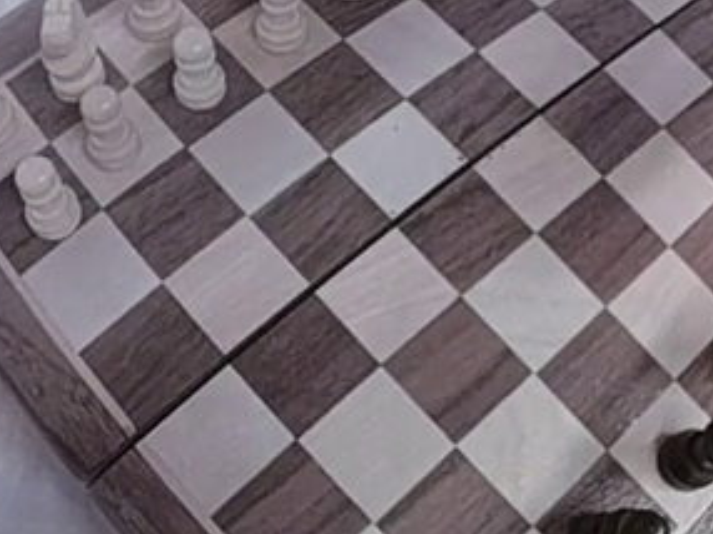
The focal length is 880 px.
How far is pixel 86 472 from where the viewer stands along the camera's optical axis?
0.732 feet

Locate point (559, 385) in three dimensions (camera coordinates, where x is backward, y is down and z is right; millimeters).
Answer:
(-240, 33, 56)

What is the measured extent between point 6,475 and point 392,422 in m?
0.118

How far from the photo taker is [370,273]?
248mm

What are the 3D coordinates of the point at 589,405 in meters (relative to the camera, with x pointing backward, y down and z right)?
(-0.238, 0.039, 0.065)

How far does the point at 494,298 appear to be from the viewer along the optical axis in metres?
0.248

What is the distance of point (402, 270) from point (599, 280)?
58 mm

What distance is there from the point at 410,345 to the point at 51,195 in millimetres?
107

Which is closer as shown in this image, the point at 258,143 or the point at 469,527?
the point at 469,527

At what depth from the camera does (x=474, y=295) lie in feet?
0.812

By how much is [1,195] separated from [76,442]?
78mm

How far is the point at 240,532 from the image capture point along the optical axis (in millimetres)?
220

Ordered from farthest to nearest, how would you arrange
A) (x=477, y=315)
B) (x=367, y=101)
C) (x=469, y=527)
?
(x=367, y=101), (x=477, y=315), (x=469, y=527)

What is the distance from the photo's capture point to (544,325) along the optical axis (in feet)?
0.806

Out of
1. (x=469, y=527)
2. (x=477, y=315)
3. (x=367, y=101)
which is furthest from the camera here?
(x=367, y=101)

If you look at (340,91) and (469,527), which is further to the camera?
(340,91)

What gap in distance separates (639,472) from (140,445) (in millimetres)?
137

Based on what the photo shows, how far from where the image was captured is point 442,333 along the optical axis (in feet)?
0.797

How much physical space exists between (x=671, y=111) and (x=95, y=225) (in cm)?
18.5

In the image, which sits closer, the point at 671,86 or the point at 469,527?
the point at 469,527

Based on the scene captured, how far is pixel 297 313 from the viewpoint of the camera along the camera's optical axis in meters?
0.243

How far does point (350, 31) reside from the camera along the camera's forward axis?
279 mm

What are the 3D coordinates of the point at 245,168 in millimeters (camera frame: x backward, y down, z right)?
(-258, -29, -33)
